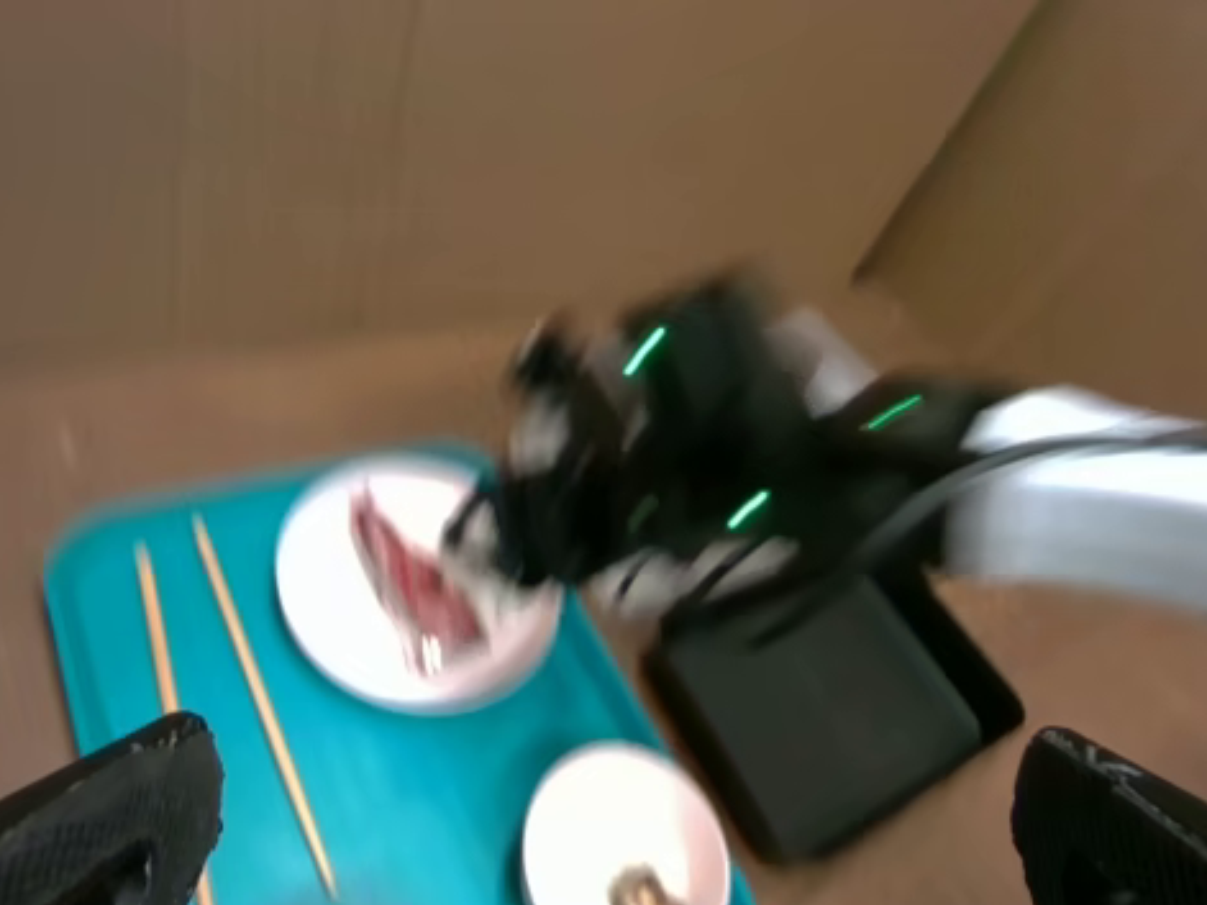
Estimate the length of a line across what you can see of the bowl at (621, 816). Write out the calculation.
True size ≈ 11.4 cm
Edge pixels: (526, 831), (721, 831)
Size in pixels = 721 − 526 = 195 px
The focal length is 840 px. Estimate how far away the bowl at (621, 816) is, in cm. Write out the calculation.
Depth = focal length × true size ÷ size in pixels = 840 × 11.4 ÷ 195 = 49.1 cm
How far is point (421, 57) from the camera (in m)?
0.555
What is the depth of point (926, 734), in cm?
64.2
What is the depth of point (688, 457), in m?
0.375
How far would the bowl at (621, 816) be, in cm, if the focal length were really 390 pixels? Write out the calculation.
Depth = focal length × true size ÷ size in pixels = 390 × 11.4 ÷ 195 = 22.8 cm
